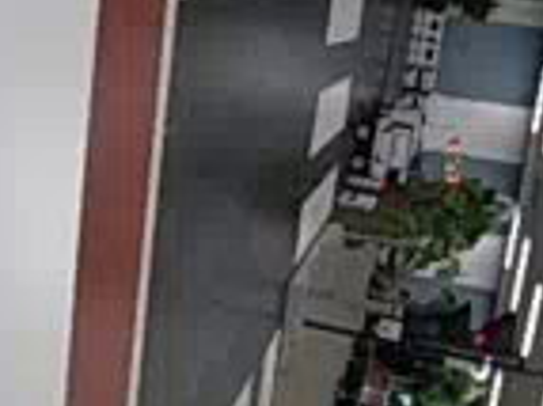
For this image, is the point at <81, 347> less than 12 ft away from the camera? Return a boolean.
true
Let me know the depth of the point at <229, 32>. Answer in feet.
About 12.4 ft.
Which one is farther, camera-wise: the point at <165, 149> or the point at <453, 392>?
The point at <453, 392> is further.
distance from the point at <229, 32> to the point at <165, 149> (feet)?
Somewhere around 2.6 ft.
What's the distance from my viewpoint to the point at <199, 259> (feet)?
13.2 ft from the camera.
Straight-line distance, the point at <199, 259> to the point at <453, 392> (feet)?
My estimate is 27.4 ft.
